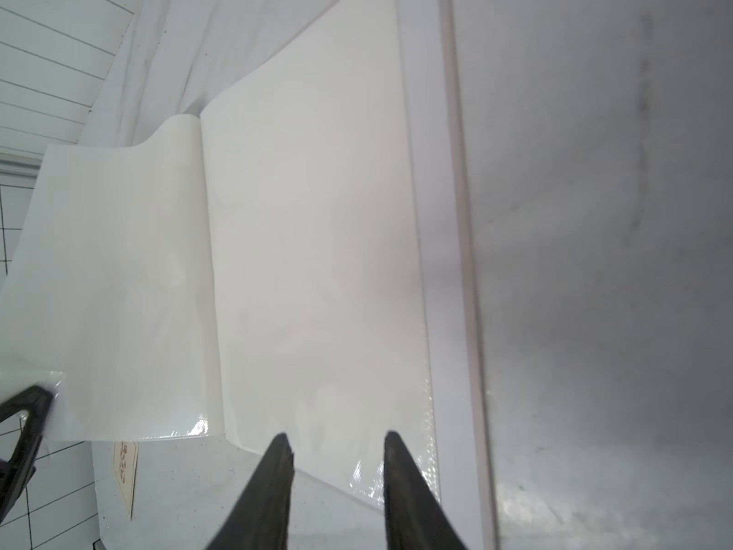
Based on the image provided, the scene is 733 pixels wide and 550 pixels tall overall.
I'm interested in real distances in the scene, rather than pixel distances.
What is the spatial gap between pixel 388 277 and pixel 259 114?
13.6cm

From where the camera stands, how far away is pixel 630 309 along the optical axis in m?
0.10

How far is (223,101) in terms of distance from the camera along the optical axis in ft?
0.72

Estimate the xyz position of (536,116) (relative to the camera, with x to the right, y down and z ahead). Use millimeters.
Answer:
(57, -51, 113)

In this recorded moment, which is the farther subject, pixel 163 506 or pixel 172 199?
pixel 163 506

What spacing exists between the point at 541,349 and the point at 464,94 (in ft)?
0.31

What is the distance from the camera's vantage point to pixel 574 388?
109 mm

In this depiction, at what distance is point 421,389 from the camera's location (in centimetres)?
13.9

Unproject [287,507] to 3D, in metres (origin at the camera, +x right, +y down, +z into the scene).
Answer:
(-0.023, 0.061, 0.085)

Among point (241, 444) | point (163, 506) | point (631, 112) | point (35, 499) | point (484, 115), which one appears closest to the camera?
point (631, 112)

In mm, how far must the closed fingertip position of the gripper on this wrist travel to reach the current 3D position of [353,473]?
82

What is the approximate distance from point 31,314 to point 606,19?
1.188 feet

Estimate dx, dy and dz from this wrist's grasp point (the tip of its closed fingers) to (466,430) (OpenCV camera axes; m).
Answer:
(0.049, 0.008, 0.035)

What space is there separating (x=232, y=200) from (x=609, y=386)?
22.0 centimetres

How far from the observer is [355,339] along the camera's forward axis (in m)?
0.16

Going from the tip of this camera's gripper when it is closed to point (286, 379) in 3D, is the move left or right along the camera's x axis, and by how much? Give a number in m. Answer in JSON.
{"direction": "left", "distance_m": 0.041}

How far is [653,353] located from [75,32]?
589 millimetres

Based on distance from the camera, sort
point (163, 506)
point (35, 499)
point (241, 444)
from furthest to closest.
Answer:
point (35, 499)
point (163, 506)
point (241, 444)

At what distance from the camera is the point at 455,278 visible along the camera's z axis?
130 mm

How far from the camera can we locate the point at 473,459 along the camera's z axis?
128 millimetres

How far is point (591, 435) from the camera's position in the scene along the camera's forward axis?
0.11 metres

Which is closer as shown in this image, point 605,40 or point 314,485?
point 605,40

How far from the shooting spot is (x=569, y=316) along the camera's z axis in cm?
11.0

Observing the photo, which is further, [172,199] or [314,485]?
[172,199]

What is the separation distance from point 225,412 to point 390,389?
15.4 centimetres

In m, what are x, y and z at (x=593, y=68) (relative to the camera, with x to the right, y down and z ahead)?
(0.070, -0.060, 0.104)

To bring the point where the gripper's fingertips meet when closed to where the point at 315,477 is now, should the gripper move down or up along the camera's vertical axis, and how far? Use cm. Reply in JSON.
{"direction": "down", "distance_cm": 6.1}
